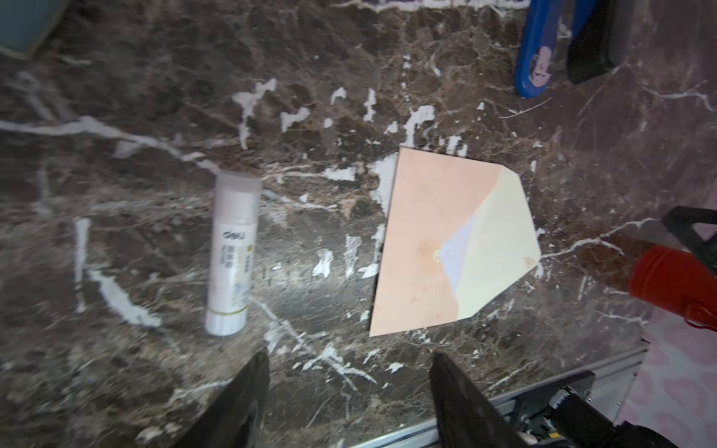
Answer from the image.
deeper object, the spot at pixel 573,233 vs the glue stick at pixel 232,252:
the spot at pixel 573,233
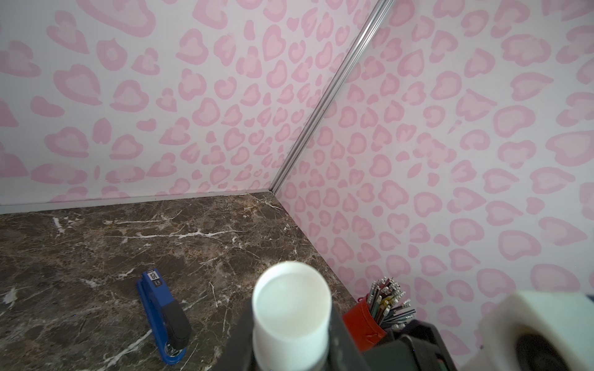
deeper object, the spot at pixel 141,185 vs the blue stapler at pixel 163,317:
the spot at pixel 141,185
